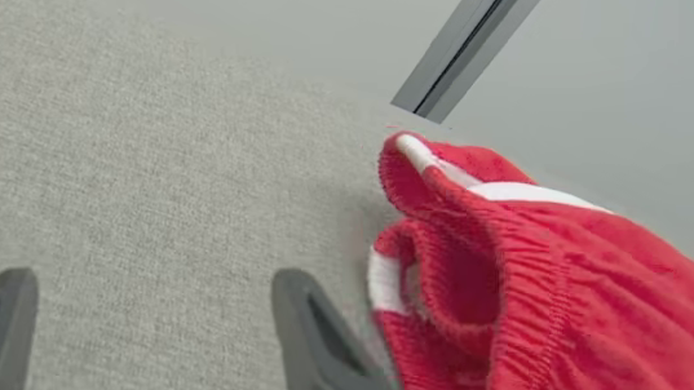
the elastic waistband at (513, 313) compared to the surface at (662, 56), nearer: The elastic waistband at (513, 313).
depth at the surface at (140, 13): 32.4 centimeters.
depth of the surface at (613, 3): 69.8 centimeters.
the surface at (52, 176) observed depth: 19.0 centimeters.
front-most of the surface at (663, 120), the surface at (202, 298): The surface at (202, 298).
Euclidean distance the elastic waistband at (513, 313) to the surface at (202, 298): 8.4 centimeters.
